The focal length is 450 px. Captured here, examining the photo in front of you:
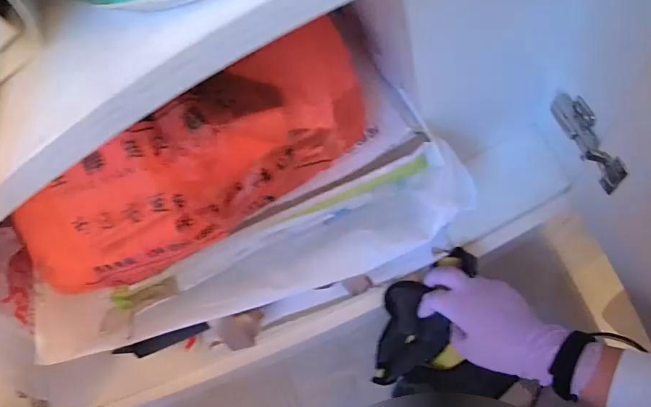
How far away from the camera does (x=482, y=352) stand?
0.419m

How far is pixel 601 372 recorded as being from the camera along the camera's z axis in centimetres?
33.0

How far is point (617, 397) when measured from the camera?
0.997 feet

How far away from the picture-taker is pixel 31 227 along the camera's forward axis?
0.329 m

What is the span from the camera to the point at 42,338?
1.356 feet

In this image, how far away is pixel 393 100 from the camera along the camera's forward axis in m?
0.406

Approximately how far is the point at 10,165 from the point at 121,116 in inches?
1.74

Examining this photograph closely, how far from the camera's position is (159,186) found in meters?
0.300

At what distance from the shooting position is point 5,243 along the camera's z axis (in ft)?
1.248

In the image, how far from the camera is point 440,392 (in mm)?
544

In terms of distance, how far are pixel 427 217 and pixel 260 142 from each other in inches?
7.02

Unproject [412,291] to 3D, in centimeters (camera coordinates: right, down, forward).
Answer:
(10.1, 9.9, 49.6)

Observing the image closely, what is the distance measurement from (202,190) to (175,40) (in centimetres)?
20.3

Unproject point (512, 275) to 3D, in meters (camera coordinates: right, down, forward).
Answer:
(0.275, 0.099, 0.604)

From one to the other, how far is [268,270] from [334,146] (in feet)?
0.473

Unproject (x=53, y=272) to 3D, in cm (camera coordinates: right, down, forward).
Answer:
(-24.8, 6.1, 35.0)
